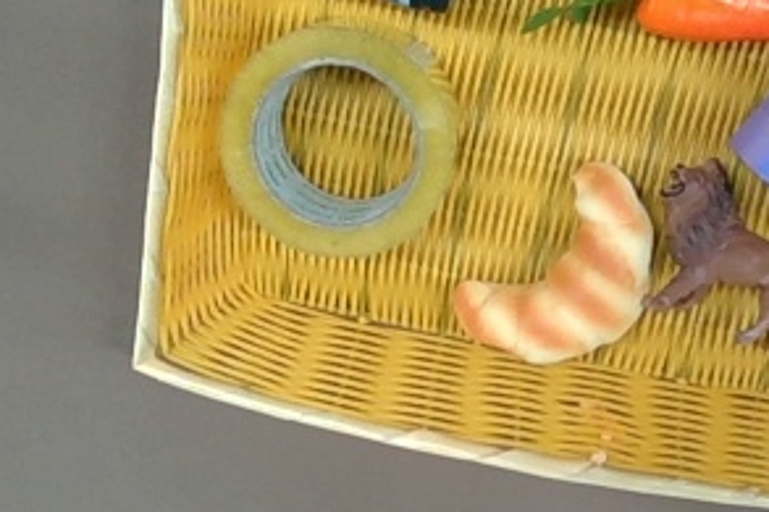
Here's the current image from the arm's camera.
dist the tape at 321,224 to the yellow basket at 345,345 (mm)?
~80 mm
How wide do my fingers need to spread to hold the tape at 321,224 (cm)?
~11.0 cm
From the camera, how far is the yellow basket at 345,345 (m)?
~0.542 m
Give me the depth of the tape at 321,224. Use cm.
~49.3 cm
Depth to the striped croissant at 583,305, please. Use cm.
~50.8 cm
